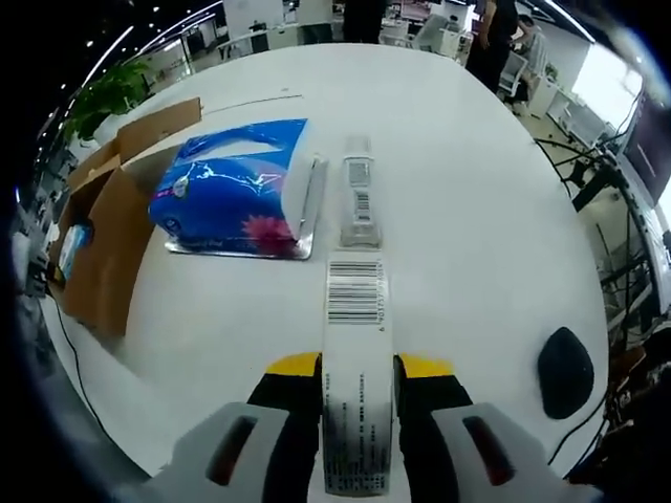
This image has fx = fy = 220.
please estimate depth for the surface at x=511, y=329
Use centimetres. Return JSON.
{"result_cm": 14.3}
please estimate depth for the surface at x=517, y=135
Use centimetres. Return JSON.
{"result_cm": 27.8}
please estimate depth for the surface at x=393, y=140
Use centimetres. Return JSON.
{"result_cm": 23.2}
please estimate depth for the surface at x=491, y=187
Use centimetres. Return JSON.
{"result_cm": 20.8}
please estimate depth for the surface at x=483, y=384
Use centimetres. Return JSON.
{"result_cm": 12.6}
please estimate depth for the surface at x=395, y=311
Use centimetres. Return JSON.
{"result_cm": 15.1}
